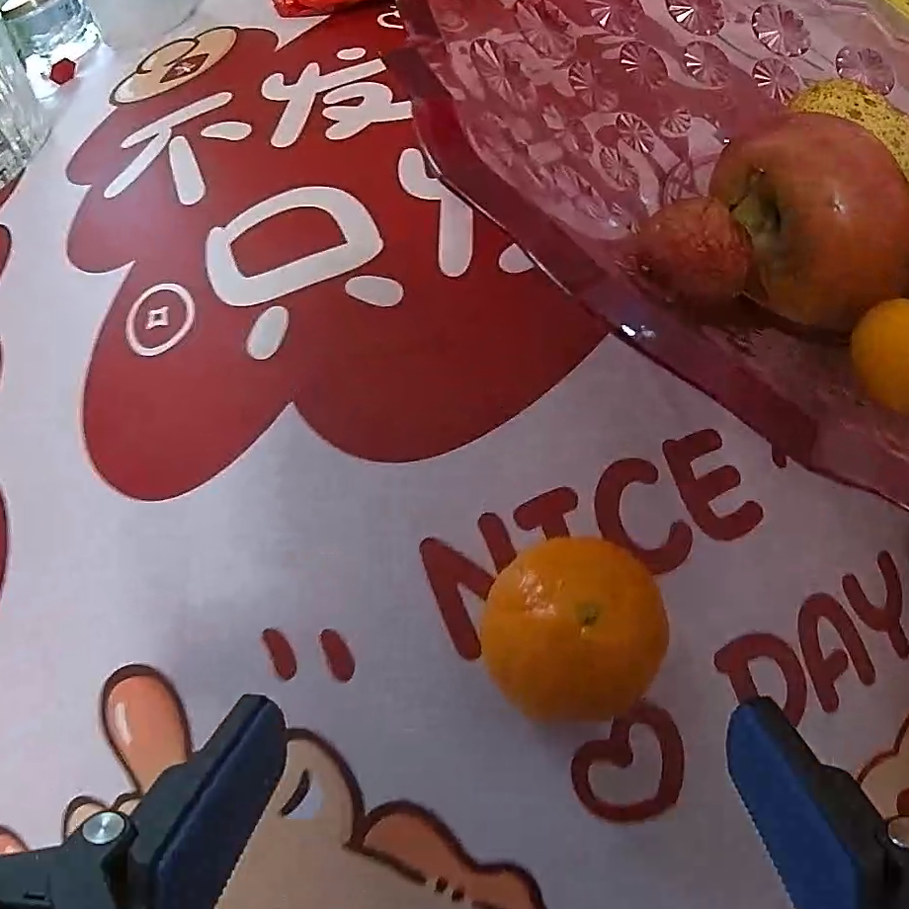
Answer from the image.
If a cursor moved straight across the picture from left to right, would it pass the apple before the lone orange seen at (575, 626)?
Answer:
No
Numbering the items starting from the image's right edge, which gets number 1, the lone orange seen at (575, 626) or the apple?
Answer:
The apple
